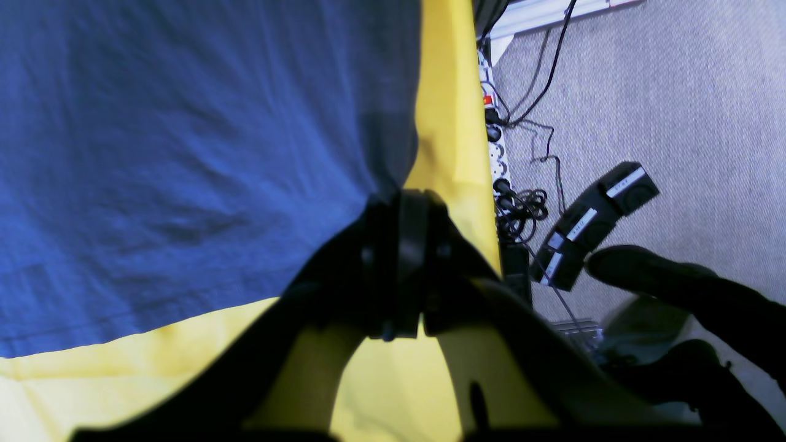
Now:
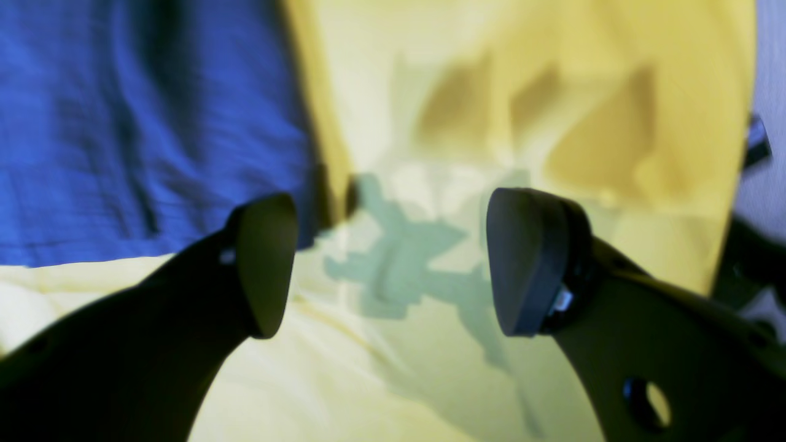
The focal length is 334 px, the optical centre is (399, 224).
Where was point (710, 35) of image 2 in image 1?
[448, 164]
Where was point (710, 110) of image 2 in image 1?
[460, 203]
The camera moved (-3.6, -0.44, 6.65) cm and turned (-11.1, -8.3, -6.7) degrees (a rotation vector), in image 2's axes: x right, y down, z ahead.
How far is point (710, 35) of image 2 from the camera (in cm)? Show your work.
Match in image 1: (448, 164)
Lens distortion: small
With the camera's turn undone = (448, 164) rotated by (11.1, 8.3, 6.7) degrees = (515, 100)
Shift in x = 515 - 710 = -195 px
Pixels from centre = 515 - 399 = 116 px
Depth = (focal length * move right - pixels from centre * move ahead) / shift = (334 * (-3.6) - 116 * 6.65) / (-195) = (-1202.4 - 771.4) / (-195) = -1973.8 / (-195) = 10.1 cm
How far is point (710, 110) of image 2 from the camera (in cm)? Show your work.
Match in image 1: (460, 203)
Lens distortion: small
With the camera's turn undone = (460, 203) rotated by (11.1, 8.3, 6.7) degrees = (521, 145)
Shift in x = 521 - 710 = -189 px
Pixels from centre = 521 - 399 = 122 px
Depth = (focal length * move right - pixels from centre * move ahead) / shift = (334 * (-3.6) - 122 * 6.65) / (-189) = (-1202.4 - 811.3) / (-189) = -2013.7 / (-189) = 10.7 cm
